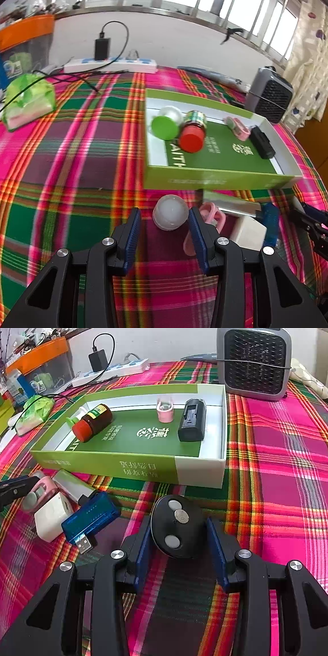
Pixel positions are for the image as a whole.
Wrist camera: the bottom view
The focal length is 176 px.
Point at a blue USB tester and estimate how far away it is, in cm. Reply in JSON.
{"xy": [90, 516], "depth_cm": 12.8}
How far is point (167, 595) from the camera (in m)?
0.098
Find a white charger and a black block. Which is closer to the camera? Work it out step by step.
White charger: pixel (50, 516), depth ~ 12.3 cm
Black block: pixel (193, 419), depth ~ 18.2 cm
Compare the depths: 12.3 < 18.2
Answer: white charger
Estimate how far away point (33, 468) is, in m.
0.199
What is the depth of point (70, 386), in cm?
47.3
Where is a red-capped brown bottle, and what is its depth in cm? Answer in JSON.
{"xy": [91, 424], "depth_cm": 20.1}
